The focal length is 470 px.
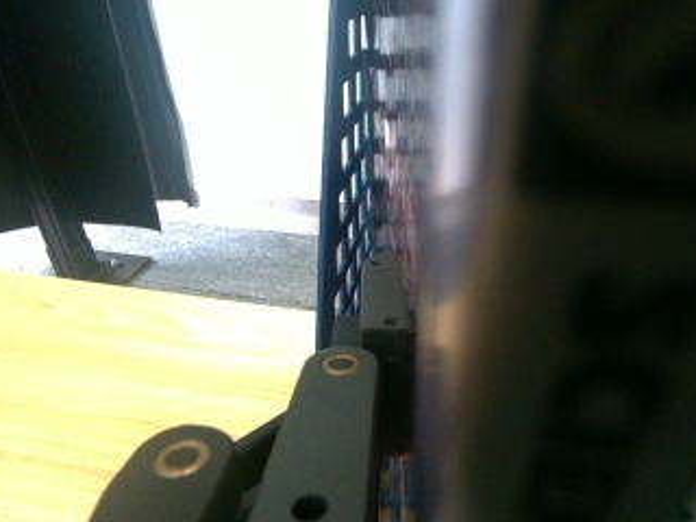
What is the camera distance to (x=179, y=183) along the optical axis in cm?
175.2

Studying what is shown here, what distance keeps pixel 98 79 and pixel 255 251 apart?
25.82 inches

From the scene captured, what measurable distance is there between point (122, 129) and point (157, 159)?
0.37 metres

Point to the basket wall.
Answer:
[351, 164]

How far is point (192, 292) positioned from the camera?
142.7 cm

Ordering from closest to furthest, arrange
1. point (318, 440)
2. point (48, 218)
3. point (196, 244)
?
point (318, 440) → point (48, 218) → point (196, 244)

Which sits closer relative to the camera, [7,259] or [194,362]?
[194,362]

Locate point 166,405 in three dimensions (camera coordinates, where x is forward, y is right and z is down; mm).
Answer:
(321, -119, 96)

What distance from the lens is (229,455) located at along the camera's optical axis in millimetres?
64

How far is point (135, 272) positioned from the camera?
1.52 m

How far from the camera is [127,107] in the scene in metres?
1.27

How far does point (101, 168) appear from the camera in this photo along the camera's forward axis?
1.37 metres

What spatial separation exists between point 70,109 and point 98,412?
1.22 m

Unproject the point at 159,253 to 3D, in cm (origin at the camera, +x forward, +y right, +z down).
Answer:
(161.7, -62.1, -2.5)

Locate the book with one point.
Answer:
(594, 270)

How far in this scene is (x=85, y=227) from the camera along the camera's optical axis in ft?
5.44

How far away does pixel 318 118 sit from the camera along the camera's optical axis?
5.305 feet

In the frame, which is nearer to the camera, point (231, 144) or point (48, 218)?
point (48, 218)

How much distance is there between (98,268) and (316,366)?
1644mm
